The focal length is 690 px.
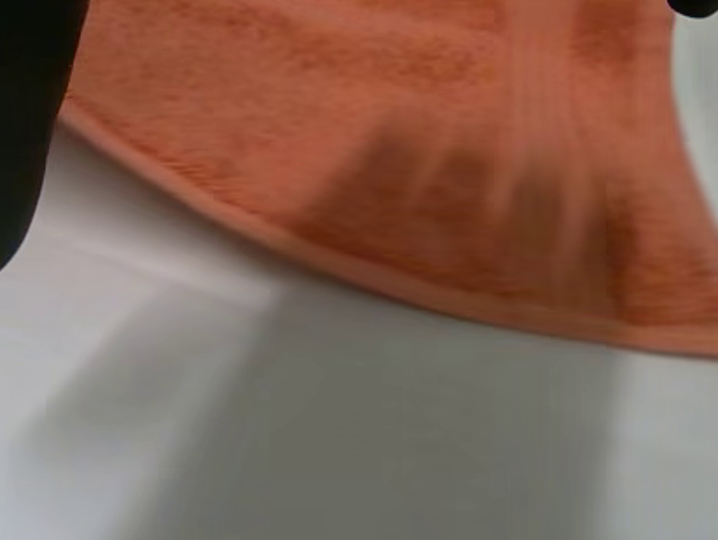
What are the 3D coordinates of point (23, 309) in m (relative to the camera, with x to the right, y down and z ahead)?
(-0.082, 0.009, 0.170)

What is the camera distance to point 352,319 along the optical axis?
0.600 ft

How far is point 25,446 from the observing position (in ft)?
0.487

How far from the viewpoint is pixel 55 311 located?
0.172 m

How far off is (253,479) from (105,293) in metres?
0.064

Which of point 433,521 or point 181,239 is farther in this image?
point 181,239

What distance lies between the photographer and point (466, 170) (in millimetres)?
235

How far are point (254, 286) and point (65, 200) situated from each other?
0.062 metres

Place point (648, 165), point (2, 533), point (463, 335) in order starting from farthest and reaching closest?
point (648, 165) > point (463, 335) > point (2, 533)

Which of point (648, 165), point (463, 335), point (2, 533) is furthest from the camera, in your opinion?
point (648, 165)

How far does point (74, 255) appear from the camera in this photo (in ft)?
0.604

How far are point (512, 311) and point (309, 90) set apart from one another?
0.383 ft

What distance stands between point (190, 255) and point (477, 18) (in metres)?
0.188

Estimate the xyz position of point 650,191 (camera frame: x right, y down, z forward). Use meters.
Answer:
(0.104, -0.028, 0.243)

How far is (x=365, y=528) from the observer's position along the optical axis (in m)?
0.146

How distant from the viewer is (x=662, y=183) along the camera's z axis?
248 millimetres

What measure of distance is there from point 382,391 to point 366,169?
0.281 feet

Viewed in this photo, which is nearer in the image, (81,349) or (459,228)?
(81,349)

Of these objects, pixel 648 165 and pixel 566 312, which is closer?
pixel 566 312

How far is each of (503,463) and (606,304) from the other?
6.6 centimetres

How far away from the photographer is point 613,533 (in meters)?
0.152

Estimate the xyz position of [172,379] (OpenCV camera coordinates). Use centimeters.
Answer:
(-4.3, 2.5, 16.3)

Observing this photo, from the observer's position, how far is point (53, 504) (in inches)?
5.58
